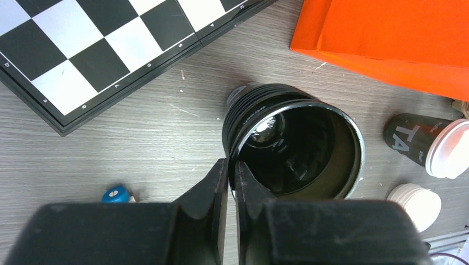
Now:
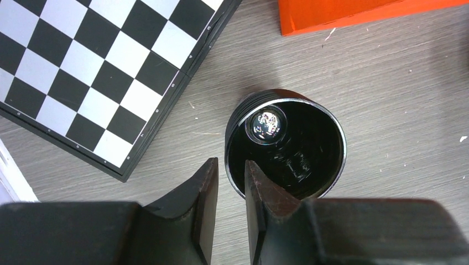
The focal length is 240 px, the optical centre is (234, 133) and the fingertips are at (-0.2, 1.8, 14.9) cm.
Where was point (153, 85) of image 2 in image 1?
[158, 34]
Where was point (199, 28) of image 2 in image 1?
[232, 3]
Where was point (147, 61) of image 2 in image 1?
[165, 5]
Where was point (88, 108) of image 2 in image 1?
[55, 21]
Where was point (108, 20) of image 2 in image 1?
out of view
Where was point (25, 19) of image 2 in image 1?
out of view
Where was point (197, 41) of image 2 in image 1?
[225, 13]
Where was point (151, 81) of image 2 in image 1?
[158, 29]
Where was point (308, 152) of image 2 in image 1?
[306, 159]
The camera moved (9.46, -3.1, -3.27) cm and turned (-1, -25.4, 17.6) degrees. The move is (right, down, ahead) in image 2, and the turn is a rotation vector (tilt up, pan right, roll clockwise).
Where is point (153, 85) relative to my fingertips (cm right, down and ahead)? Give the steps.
In image 1: (158, 34)
Lens distortion: small
With the camera's turn undone = (158, 34) rotated by (1, 25.4, -17.6) degrees = (240, 46)
Parallax in x = 240 − 153 = 87 px
Pixels from centre = 240 − 234 = 6 px
Depth = (focal length × move right − pixels from centre × move ahead) / parallax = (240 × 9.46 − 6 × (-3.27)) / 87 = (2270.4 − (-19.62)) / 87 = 2290.02 / 87 = 26.3 cm
Right of the camera = (x − centre x) × depth / focal length = (153 − 234) × 26.3 / 240 = -8.9 cm
Down from the camera = (y − centre y) × depth / focal length = (85 − 133) × 26.3 / 240 = -5.3 cm
Offset = (right, down, depth) − fingertips = (-8.9, -5.3, 26.3) − (-0.2, 1.8, 14.9) = (-8.7, -7.1, 11.4) cm
Would closing now pinch that exact spot? no
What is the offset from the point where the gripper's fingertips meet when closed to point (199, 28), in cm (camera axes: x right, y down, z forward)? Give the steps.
In image 1: (232, 3)
Lens distortion: small
With the camera's turn undone = (232, 3) rotated by (1, 25.4, -17.6) degrees = (299, -20)
Parallax in x = 299 − 199 = 100 px
Pixels from centre = 299 − 234 = 65 px
Depth = (focal length × move right − pixels from centre × move ahead) / parallax = (240 × 9.46 − 65 × (-3.27)) / 100 = (2270.4 − (-212.55)) / 100 = 2482.95 / 100 = 24.8 cm
Right of the camera = (x − centre x) × depth / focal length = (199 − 234) × 24.8 / 240 = -3.6 cm
Down from the camera = (y − centre y) × depth / focal length = (28 − 133) × 24.8 / 240 = -10.8 cm
Offset = (right, down, depth) − fingertips = (-3.6, -10.8, 24.8) − (-0.2, 1.8, 14.9) = (-3.4, -12.6, 9.9) cm
Would closing now pinch that exact spot? no
